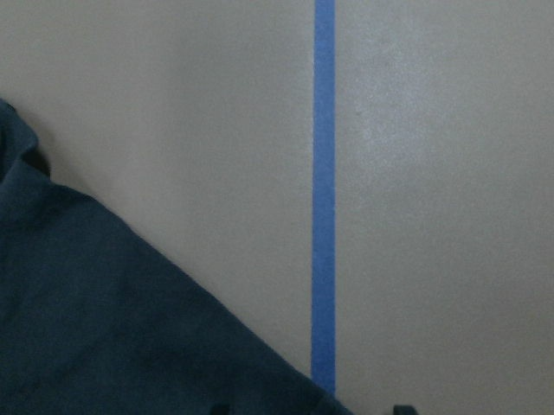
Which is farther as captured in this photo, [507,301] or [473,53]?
[473,53]

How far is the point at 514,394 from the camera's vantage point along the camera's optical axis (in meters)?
0.154

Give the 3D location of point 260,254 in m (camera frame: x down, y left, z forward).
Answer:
(0.022, 0.008, 0.178)

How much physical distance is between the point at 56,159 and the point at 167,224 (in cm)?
7.0

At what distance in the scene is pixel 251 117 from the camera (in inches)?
7.66

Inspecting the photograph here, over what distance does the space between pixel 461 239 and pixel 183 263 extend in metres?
0.122

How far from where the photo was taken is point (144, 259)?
0.183 m

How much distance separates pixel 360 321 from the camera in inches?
6.57

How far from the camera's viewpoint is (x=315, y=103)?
0.630ft

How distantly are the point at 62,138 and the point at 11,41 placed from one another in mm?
74

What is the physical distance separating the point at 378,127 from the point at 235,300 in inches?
4.01

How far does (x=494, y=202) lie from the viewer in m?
0.171

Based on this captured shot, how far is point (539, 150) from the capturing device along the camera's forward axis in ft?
0.570

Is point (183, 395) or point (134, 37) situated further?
point (134, 37)

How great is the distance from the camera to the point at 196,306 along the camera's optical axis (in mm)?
175

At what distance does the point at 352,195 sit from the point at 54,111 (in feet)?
0.524

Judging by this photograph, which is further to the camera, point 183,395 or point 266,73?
point 266,73

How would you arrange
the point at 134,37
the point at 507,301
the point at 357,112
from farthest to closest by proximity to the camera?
the point at 134,37, the point at 357,112, the point at 507,301

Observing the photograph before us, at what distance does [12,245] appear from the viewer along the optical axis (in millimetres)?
191

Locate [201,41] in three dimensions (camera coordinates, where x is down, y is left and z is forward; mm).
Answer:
(-85, 40, 208)

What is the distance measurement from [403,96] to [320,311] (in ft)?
0.348

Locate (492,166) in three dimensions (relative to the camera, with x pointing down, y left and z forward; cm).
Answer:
(-1.7, -9.4, 17.5)

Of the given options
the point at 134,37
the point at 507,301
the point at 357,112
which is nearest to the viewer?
the point at 507,301
